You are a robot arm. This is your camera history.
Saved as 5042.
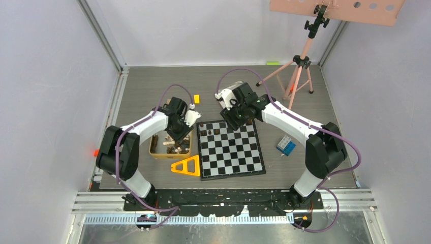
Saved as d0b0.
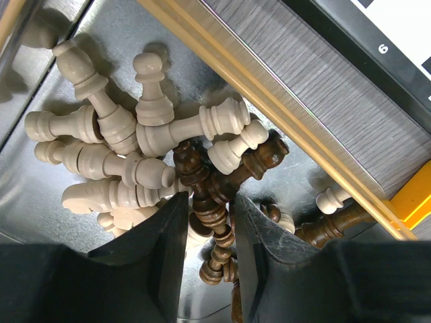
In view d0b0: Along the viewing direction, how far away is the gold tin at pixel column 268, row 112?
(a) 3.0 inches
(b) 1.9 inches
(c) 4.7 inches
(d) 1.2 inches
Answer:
(a) 3.0 inches
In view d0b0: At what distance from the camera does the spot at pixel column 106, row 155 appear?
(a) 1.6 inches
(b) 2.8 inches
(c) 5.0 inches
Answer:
(c) 5.0 inches
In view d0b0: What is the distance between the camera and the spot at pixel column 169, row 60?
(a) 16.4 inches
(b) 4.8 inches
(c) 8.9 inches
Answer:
(b) 4.8 inches
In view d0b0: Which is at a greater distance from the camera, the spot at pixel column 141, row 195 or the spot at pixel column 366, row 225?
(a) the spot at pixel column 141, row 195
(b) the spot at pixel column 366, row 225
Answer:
(b) the spot at pixel column 366, row 225
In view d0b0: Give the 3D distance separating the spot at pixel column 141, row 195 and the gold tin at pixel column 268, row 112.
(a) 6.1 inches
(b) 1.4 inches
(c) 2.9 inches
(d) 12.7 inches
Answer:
(c) 2.9 inches
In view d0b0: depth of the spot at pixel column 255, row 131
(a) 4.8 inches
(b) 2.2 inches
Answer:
(a) 4.8 inches
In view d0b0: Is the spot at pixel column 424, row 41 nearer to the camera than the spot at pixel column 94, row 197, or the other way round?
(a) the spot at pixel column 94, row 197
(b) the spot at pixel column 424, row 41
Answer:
(b) the spot at pixel column 424, row 41
